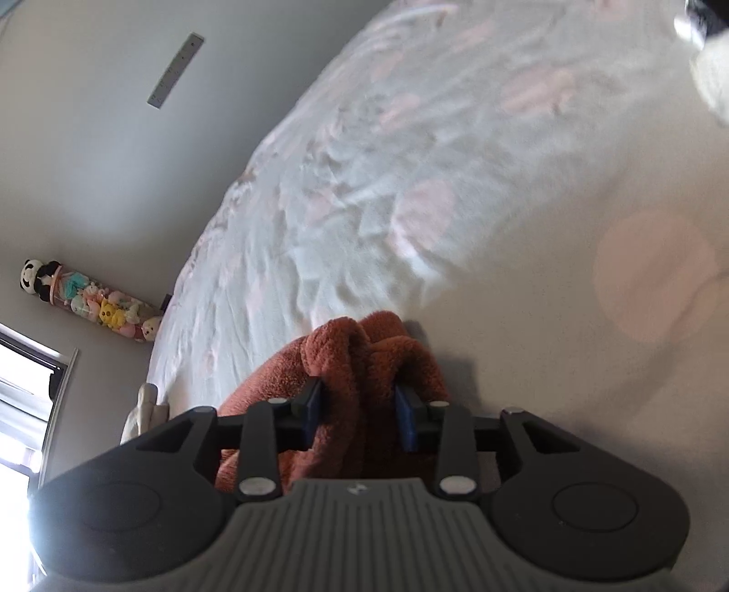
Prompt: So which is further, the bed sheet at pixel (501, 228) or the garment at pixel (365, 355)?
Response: the bed sheet

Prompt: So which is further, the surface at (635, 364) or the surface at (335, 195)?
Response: the surface at (335, 195)

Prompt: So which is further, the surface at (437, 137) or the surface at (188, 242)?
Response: the surface at (188, 242)

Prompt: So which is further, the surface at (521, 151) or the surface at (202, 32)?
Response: the surface at (202, 32)

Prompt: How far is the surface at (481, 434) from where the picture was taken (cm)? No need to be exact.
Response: 8 centimeters

